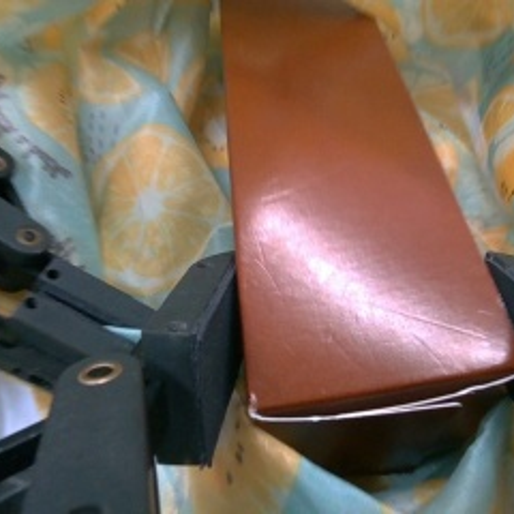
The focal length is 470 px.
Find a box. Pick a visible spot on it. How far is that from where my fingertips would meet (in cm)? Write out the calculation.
Where the fingertips would meet: at (357, 292), depth: about 11.2 cm
Box: at (350, 247), depth: about 8.5 cm
Forward = object depth - fingertip depth = 8.5 - 11.2 = -2.7 cm
Right of the fingertips: about -0.3 cm
Down from the fingertips: about -1.0 cm
Distance = sqrt(forward^2 + right^2 + down^2) = sqrt((-2.7)^2 + (-0.3)^2 + (-1.0)^2) = 2.9 cm
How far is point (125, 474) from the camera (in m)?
0.049
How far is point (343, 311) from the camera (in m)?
0.078
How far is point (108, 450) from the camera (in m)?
0.052
